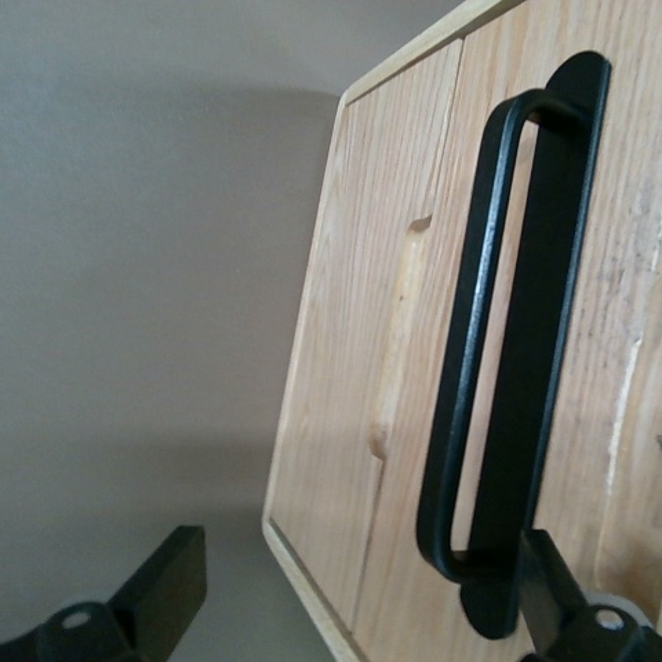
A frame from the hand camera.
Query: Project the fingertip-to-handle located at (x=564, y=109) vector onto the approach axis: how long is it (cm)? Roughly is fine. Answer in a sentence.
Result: Depth-wise, along the approach, the handle located at (x=564, y=109) lies in front of the fingers by 3 cm.
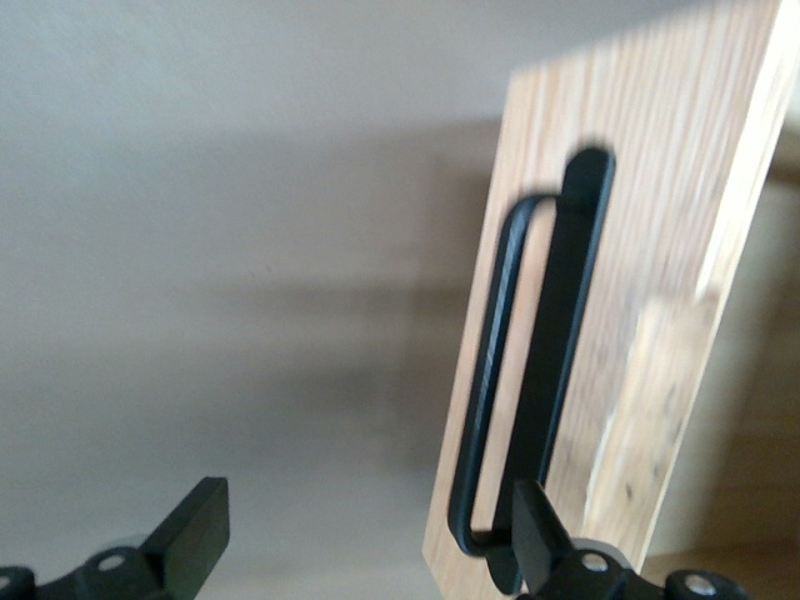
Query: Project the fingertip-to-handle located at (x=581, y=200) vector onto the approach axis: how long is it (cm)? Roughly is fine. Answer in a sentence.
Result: Depth-wise, along the approach, the handle located at (x=581, y=200) lies in front of the fingers by 4 cm.
